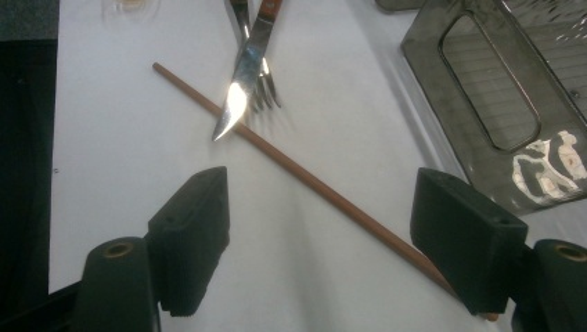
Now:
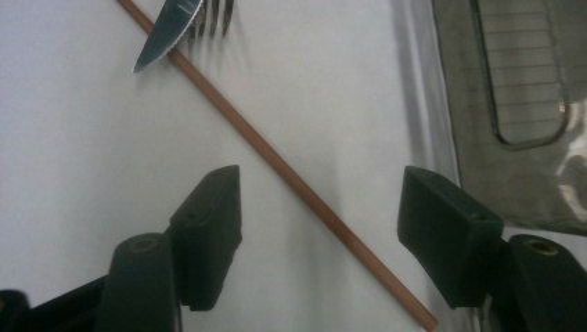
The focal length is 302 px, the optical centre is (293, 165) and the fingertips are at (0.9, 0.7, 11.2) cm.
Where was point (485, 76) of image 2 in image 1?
[471, 112]
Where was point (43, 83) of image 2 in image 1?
[133, 160]
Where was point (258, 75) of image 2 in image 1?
[302, 134]
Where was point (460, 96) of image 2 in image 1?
[453, 129]
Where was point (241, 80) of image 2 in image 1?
[289, 138]
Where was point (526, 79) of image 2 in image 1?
[498, 111]
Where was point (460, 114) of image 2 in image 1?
[458, 142]
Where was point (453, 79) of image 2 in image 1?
[444, 118]
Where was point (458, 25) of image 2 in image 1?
[438, 82]
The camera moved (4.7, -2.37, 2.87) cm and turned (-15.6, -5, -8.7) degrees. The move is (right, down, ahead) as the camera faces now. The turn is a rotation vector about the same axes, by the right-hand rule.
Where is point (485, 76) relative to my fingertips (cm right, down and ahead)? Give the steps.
Same point in image 1: (471, 112)
Lens distortion: small
Without the rotation = (471, 112) rotated by (15.6, 5, 8.7) degrees = (539, 50)
Shift in x = 539 - 485 = 54 px
Pixels from centre = 539 - 293 = 246 px
Depth = (focal length · move right - pixels from centre · move ahead) / shift = (302 · 4.7 - 246 · 2.87) / 54 = (1419.4 - 706.02) / 54 = 713.38 / 54 = 13.2 cm
Right of the camera = (x - centre x) · depth / focal length = (485 - 293) · 13.2 / 302 = 8.4 cm
Down from the camera = (y - centre y) · depth / focal length = (76 - 165) · 13.2 / 302 = -3.9 cm
From the fingertips = (right, down, depth) - fingertips = (8.4, -3.9, 13.2) - (0.9, 0.7, 11.2) = (7.5, -4.6, 2.0) cm
Between the fingers? no
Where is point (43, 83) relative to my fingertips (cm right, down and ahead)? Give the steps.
Same point in image 1: (133, 160)
Lens distortion: small
Without the rotation = (133, 160) rotated by (15.6, 5, 8.7) degrees = (167, 55)
Shift in x = 167 - 43 = 124 px
Pixels from centre = 167 - 293 = -126 px
Depth = (focal length · move right - pixels from centre · move ahead) / shift = (302 · 4.7 - (-126) · 2.87) / 124 = (1419.4 - (-361.62)) / 124 = 1781.02 / 124 = 14.4 cm
Right of the camera = (x - centre x) · depth / focal length = (43 - 293) · 14.4 / 302 = -11.9 cm
Down from the camera = (y - centre y) · depth / focal length = (83 - 165) · 14.4 / 302 = -3.9 cm
From the fingertips = (right, down, depth) - fingertips = (-11.9, -3.9, 14.4) - (0.9, 0.7, 11.2) = (-12.8, -4.6, 3.2) cm
Between the fingers? no
